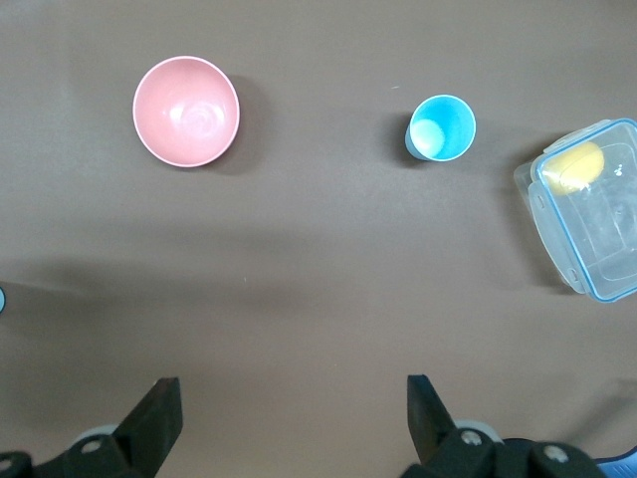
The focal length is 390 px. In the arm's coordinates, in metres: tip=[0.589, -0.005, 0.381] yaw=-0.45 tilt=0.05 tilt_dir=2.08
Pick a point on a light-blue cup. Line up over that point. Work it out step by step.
Light-blue cup: at (441, 129)
Where the gripper would land: (321, 259)
Gap right in the image ≈ 0.165 m
Gap up in the image ≈ 0.174 m
Image right, in the arm's axes = (cos(yaw), sin(yaw)) = (cos(-0.45), sin(-0.45)) = (0.900, -0.435)
Image up, in the arm's axes = (-sin(yaw), cos(yaw)) = (0.435, 0.900)
Move = gap right * image right + gap up * image up = 0.165 * (0.900, -0.435) + 0.174 * (0.435, 0.900) = (0.224, 0.085) m
Target = tip + move = (0.589, -0.005) + (0.224, 0.085) = (0.813, 0.080) m
Length of the move = sqrt(0.224^2 + 0.085^2) = 0.240 m
Lined up before the move (within 0.02 m)? 0.240 >= 0.02, so no
